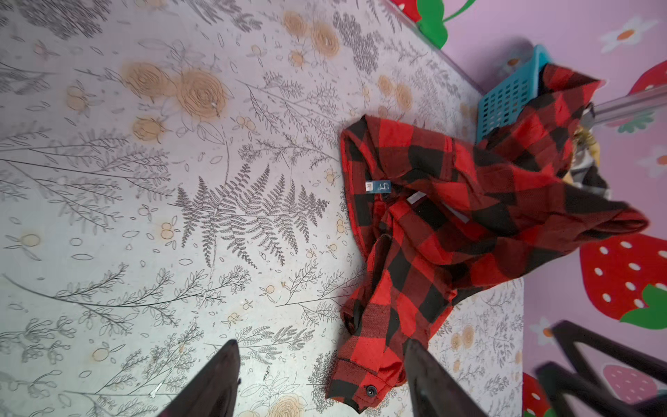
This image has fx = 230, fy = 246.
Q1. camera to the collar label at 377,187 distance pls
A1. 30.1 cm, roughly.

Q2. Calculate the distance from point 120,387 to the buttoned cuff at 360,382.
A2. About 21.2 cm apart.

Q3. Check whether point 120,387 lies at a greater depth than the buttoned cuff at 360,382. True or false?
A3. False.

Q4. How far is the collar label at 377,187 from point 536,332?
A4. About 57.4 cm, straight-line.

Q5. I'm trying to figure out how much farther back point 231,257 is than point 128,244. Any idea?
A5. Something like 3.8 cm.

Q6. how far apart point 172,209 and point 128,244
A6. It comes to 4.0 cm.

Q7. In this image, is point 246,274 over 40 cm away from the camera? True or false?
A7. False.

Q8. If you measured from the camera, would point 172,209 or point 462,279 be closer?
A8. The closer one is point 172,209.

